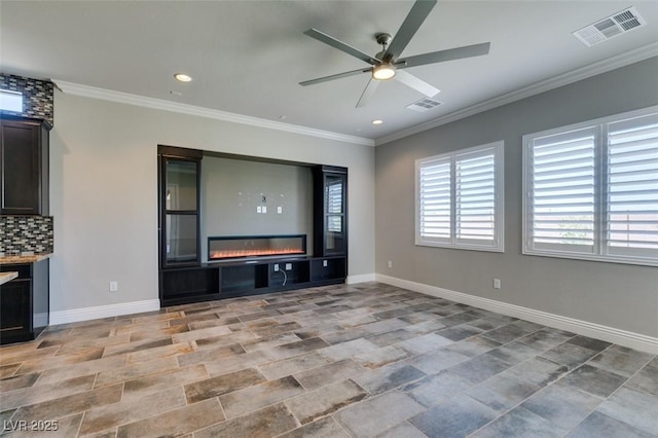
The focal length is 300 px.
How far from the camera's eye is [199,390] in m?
2.29

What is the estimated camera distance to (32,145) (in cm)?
343

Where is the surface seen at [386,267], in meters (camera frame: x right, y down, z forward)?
(1.19, 1.02, 6.24)

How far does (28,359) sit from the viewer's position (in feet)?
9.14

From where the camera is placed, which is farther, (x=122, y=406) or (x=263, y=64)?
(x=263, y=64)

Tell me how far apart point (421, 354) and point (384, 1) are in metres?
3.12

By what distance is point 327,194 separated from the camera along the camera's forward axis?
6016 mm

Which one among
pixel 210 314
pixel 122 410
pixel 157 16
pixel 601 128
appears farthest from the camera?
pixel 210 314

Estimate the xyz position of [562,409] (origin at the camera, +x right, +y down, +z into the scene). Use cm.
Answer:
(165, 134, 210)

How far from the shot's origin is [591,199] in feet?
11.0

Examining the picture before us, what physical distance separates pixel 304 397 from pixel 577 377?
2295 mm

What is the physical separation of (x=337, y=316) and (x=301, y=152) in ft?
10.2

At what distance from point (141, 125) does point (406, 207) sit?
4.59 meters

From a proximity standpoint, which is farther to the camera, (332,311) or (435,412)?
(332,311)

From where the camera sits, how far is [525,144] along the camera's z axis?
3971 mm

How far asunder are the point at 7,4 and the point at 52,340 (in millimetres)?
3165

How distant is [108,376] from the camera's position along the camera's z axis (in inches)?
97.7

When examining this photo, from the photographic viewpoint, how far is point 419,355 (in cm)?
291

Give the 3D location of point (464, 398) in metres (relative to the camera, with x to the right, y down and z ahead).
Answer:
(1.00, 1.33, 2.22)

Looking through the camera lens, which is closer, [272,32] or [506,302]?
[272,32]

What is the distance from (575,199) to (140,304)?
228 inches

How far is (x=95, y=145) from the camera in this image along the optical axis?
399 cm

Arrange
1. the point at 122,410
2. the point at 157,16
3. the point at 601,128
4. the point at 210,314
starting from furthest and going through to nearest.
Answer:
the point at 210,314 → the point at 601,128 → the point at 157,16 → the point at 122,410
